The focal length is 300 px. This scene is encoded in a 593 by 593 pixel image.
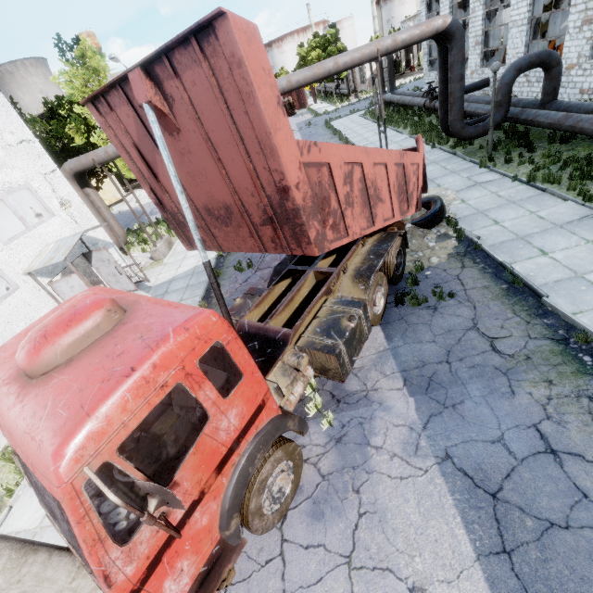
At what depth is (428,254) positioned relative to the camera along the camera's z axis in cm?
874

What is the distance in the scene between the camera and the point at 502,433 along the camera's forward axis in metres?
4.64

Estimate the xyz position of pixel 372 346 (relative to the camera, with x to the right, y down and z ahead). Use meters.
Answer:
(1.75, 1.13, 6.77)

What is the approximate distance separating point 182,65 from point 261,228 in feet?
6.65

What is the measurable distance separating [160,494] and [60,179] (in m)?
14.7

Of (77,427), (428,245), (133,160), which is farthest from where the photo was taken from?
(428,245)

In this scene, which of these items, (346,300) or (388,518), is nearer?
(388,518)

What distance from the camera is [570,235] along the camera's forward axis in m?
7.62

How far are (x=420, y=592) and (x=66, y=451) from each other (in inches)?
168

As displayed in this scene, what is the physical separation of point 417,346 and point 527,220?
5.74 m

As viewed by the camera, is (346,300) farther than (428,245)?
No

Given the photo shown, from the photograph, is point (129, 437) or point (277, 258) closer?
point (129, 437)

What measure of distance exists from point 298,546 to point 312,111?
52288 mm

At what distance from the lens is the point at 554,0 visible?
2661 centimetres

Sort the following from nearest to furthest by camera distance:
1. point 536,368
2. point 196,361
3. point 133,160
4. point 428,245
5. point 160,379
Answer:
point 160,379, point 196,361, point 133,160, point 536,368, point 428,245

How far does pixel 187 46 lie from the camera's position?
2.98 metres

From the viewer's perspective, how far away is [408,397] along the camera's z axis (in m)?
5.57

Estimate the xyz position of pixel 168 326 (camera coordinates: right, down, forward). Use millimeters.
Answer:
(-1225, 287, 2830)

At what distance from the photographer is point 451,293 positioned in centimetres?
711

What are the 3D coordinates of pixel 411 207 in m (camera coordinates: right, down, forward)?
(2.93, -2.27, 7.53)

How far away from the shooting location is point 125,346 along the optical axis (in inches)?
109

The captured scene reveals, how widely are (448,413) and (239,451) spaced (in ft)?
12.1

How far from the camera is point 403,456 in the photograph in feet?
15.8
